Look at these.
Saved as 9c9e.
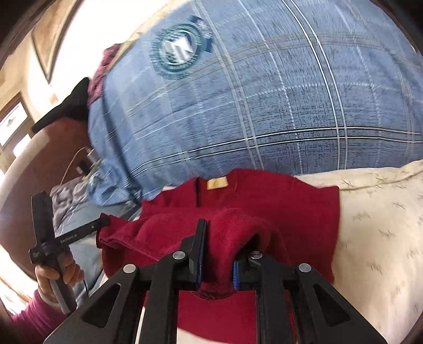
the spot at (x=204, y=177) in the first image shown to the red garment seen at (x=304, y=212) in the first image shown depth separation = 0.167 metres.
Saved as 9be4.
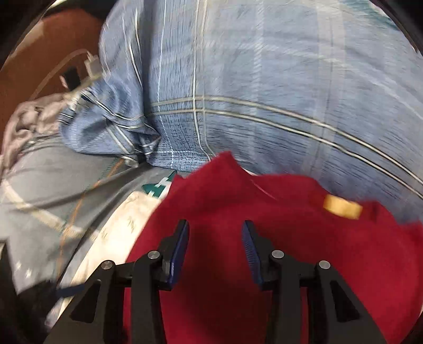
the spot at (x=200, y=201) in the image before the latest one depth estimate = 0.336 metres.
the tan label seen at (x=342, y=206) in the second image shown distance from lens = 0.144 metres.
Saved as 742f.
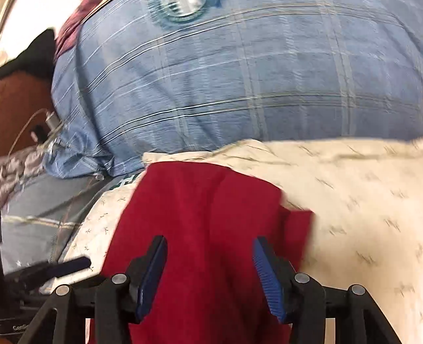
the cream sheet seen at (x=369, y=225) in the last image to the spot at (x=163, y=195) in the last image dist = 0.241 metres.
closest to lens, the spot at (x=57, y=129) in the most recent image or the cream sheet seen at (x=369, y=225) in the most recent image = The cream sheet seen at (x=369, y=225) in the most recent image.
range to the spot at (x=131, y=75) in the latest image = 0.381 metres.
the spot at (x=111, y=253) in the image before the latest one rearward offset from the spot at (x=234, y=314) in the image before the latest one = 0.075 metres.
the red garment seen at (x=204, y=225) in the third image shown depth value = 0.185 metres.
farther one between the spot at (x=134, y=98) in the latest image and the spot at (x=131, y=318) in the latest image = The spot at (x=134, y=98) in the latest image.
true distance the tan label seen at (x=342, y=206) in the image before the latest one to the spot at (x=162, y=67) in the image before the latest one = 0.308 metres.
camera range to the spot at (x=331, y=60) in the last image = 0.241 metres.
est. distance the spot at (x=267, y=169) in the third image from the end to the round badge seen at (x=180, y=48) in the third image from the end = 0.299 metres.
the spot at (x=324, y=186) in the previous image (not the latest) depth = 0.160 metres.
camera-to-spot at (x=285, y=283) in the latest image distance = 0.070 metres.
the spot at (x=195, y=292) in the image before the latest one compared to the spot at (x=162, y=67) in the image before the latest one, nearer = The spot at (x=195, y=292) in the image before the latest one.
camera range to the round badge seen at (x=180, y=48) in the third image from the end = 0.239 metres.
